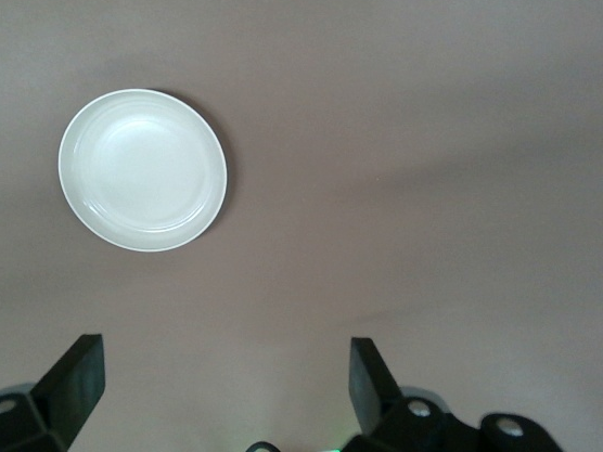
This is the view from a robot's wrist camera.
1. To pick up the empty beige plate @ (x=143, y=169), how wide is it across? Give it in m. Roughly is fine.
0.20 meters
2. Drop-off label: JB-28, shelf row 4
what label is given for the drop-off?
JB-28
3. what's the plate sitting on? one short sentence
It's on a plain, mostly bare greyish-beige surface.
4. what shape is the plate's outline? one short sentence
The plate is round.
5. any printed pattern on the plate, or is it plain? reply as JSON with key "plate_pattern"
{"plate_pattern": "plain"}
